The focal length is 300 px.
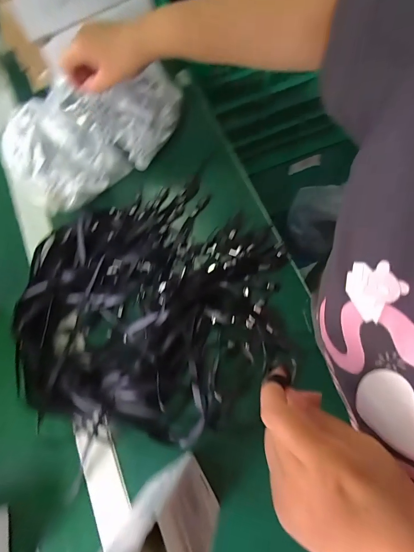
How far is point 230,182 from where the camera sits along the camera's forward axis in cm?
45.1

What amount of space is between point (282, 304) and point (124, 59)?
1.185ft

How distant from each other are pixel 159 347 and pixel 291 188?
0.849m

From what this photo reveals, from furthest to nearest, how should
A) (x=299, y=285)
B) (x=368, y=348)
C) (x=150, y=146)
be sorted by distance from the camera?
(x=150, y=146)
(x=299, y=285)
(x=368, y=348)

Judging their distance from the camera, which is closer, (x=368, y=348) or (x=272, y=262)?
(x=368, y=348)

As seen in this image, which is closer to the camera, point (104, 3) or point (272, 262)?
point (272, 262)

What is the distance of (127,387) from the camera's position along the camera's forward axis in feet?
1.178

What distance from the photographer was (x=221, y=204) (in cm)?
44.2

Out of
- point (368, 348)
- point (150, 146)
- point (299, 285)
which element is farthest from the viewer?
point (150, 146)

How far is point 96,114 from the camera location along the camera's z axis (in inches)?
17.51

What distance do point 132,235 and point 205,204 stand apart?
0.113 m

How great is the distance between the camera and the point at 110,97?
43.6 centimetres

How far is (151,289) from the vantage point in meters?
0.409

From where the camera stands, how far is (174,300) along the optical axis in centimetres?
38.1

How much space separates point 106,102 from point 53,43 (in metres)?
0.173

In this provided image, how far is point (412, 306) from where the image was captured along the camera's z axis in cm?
18.2

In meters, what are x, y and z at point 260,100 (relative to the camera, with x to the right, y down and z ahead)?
(0.109, -0.357, 0.617)

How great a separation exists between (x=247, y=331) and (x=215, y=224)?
15.7 centimetres

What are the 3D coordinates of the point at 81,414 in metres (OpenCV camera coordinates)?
(-0.146, 0.160, 0.349)

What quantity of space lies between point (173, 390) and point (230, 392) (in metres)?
0.070

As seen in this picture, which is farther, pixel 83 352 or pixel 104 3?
pixel 104 3

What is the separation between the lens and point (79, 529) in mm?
350

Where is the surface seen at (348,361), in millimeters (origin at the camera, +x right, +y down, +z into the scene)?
(102, 61, 220)
